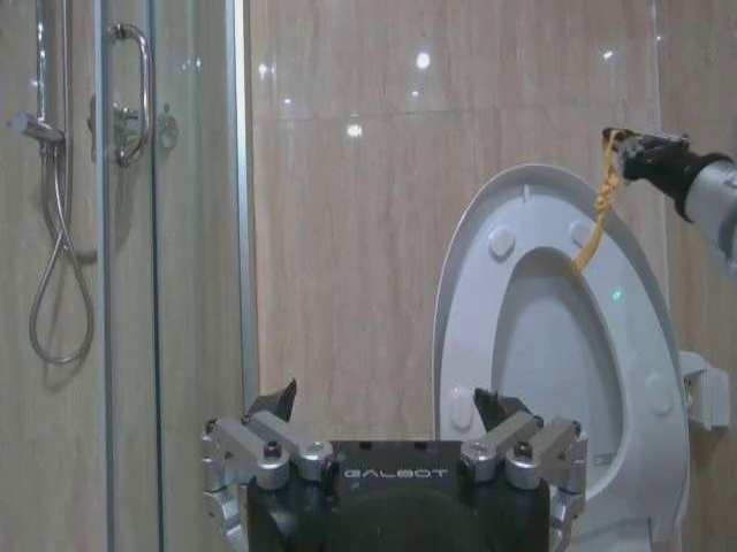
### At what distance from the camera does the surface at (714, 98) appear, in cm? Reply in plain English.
Along the camera's viewing axis, the surface at (714, 98) is 84.3 centimetres out.

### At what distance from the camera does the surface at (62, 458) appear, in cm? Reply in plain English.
Along the camera's viewing axis, the surface at (62, 458) is 98.0 centimetres out.

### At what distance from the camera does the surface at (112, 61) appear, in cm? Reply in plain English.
Along the camera's viewing axis, the surface at (112, 61) is 56.4 centimetres out.

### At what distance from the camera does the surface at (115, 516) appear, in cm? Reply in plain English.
Along the camera's viewing axis, the surface at (115, 516) is 52.3 centimetres out.

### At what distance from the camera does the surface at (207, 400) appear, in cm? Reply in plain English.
Along the camera's viewing axis, the surface at (207, 400) is 79.2 centimetres out.

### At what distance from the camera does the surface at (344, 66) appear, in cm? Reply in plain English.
Along the camera's viewing axis, the surface at (344, 66) is 100.6 centimetres out.

